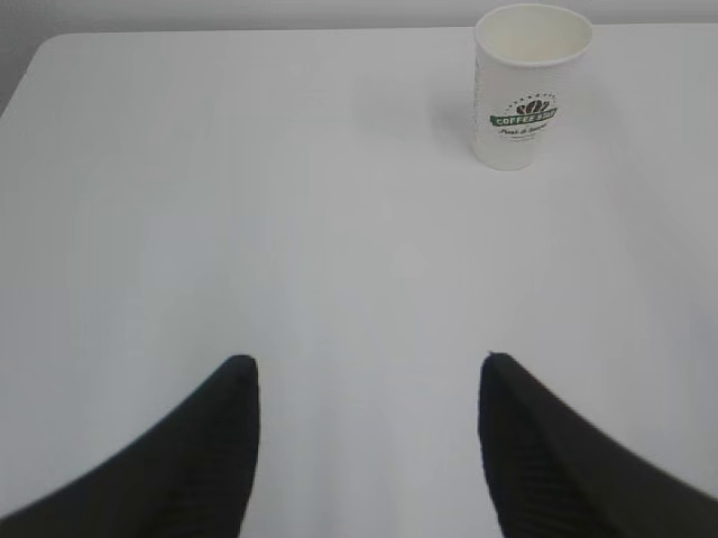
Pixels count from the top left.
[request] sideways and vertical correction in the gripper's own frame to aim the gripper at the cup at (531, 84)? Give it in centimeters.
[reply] right 12.4 cm / up 4.3 cm
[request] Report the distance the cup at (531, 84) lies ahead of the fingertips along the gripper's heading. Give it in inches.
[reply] about 13.1 in
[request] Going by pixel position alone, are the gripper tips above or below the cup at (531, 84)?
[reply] below
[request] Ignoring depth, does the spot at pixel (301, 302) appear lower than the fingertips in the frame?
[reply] no
